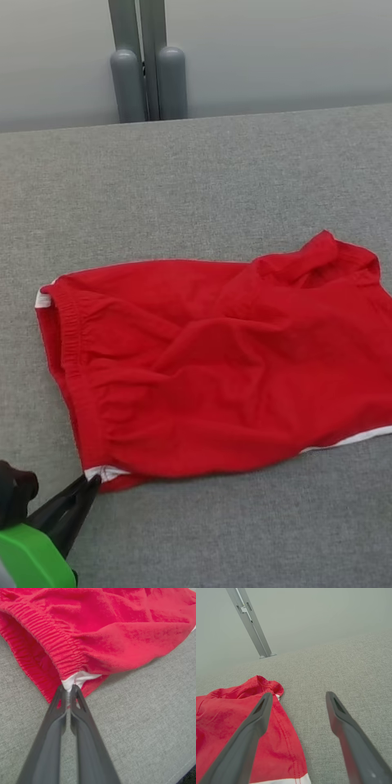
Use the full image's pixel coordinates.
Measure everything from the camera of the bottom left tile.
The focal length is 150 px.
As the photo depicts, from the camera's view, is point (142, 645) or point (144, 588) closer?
point (142, 645)

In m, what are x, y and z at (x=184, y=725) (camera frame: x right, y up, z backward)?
(0.086, -0.040, -0.176)

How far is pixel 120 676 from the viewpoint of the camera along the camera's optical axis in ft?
0.527

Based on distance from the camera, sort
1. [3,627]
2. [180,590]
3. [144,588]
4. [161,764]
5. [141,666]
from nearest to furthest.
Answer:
[3,627] < [161,764] < [141,666] < [144,588] < [180,590]

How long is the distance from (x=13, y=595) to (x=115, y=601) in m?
0.106

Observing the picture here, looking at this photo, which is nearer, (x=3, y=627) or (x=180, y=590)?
(x=3, y=627)

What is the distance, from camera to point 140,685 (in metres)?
0.167

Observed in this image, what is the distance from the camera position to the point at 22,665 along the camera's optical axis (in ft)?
0.398

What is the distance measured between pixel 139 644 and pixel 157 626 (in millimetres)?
33

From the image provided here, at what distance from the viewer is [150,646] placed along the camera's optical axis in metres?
0.176

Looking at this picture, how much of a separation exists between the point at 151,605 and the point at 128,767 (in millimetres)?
190

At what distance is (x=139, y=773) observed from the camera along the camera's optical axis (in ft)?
0.454

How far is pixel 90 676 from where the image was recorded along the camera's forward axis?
124mm

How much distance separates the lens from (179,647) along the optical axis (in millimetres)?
213

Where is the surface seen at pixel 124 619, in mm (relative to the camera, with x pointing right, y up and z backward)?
(28, 73, -173)

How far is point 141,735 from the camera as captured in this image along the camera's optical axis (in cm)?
15.0

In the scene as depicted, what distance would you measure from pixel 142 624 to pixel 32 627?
114 mm
